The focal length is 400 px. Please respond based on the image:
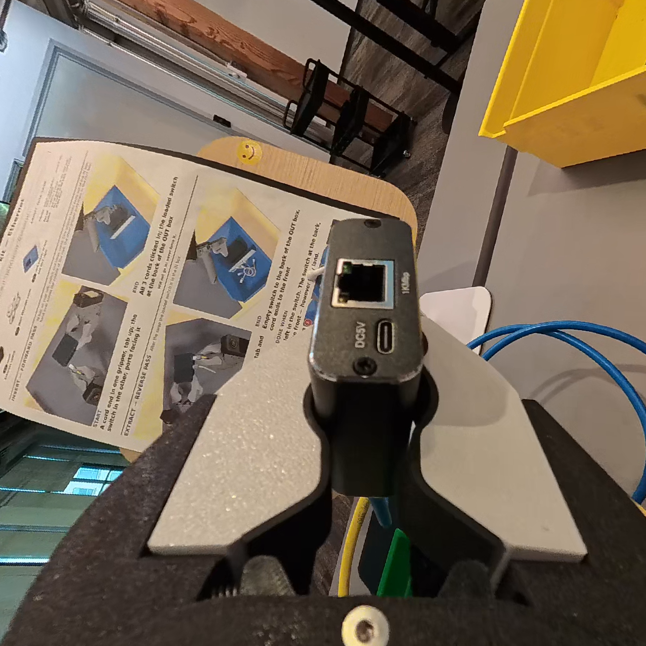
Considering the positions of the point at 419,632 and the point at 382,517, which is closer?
the point at 419,632

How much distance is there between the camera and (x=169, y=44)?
167.06 inches

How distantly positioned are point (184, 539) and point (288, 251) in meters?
0.363

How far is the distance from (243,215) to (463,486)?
15.18 inches

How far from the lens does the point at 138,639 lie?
1.94 inches

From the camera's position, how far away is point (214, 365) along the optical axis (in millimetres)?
401

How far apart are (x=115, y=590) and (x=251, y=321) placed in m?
0.352

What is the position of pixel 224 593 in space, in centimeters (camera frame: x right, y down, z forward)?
(-1.5, 4.3, 6.2)

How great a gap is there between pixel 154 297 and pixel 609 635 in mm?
420

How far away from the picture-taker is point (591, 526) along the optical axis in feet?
0.192

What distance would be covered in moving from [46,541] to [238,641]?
6.390m

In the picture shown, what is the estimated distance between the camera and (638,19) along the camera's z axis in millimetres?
370

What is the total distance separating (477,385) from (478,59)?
734 mm

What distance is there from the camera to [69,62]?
3682 millimetres

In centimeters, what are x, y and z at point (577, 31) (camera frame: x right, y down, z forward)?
(25.5, -28.8, 39.1)

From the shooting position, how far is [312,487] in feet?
0.231

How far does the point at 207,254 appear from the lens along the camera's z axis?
41.3cm

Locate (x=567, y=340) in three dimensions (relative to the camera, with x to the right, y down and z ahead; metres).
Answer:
(0.185, 0.014, 0.280)

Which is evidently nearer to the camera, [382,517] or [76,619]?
[76,619]

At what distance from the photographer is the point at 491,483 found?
2.68 inches
